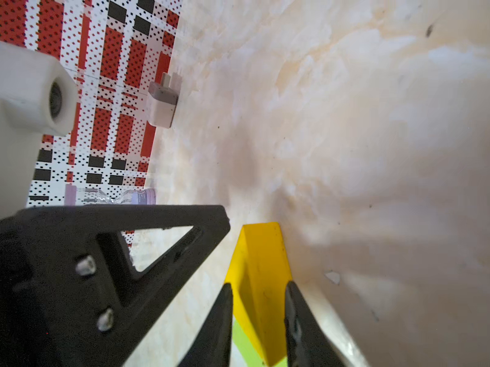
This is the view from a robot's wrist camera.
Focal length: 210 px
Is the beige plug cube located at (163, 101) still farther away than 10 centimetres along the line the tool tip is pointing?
yes

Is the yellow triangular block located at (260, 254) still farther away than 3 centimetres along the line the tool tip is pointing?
no

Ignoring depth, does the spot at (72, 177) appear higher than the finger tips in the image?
Yes.

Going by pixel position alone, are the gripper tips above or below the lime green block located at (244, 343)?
In the shot, the gripper tips are above the lime green block located at (244, 343).

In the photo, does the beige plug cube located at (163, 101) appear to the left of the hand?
yes

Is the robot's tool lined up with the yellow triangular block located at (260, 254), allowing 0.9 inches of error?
yes

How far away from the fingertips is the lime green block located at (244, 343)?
The lime green block located at (244, 343) is 2.7 centimetres away.

